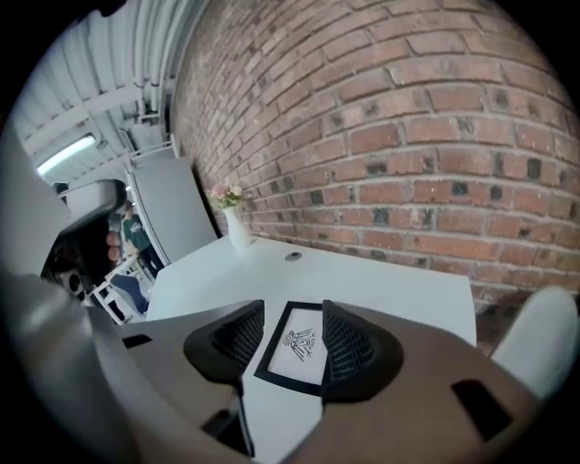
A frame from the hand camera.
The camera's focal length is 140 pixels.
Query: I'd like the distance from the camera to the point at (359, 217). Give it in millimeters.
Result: It's 344 millimeters away.
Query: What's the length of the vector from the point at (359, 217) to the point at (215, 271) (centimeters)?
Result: The distance is about 56.7 centimeters.
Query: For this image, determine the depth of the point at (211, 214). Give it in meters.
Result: Close to 1.310 meters.
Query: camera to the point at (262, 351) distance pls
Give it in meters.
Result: Close to 0.195 meters.
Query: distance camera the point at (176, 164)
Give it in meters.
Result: Roughly 0.920 meters from the viewpoint.
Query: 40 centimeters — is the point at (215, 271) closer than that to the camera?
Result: nope
